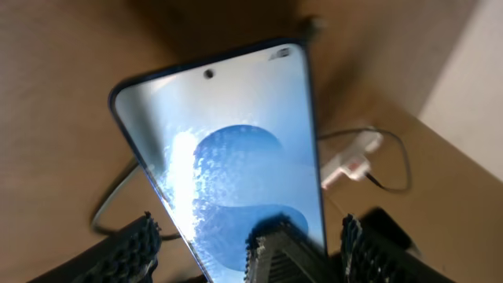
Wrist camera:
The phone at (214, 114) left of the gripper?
yes

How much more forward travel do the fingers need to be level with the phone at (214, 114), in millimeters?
19 millimeters more.

